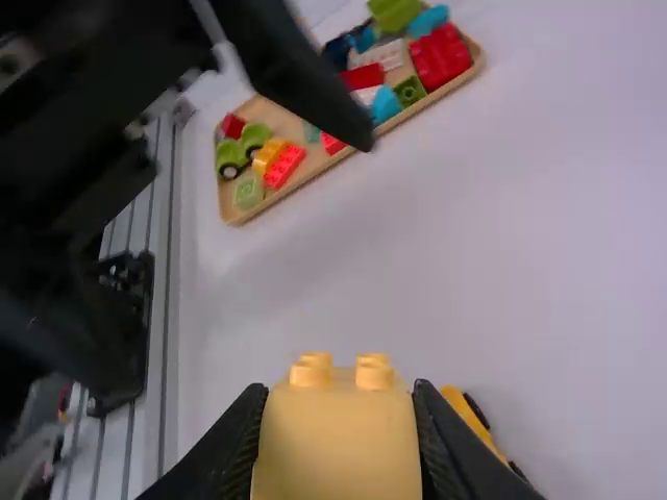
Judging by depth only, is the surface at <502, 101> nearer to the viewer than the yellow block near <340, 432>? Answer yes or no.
no
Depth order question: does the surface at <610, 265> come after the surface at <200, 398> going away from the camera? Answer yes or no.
no
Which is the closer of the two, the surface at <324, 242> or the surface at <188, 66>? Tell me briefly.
The surface at <188, 66>, by the look of it.
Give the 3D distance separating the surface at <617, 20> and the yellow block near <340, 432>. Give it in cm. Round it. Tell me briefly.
The distance is about 50 cm.
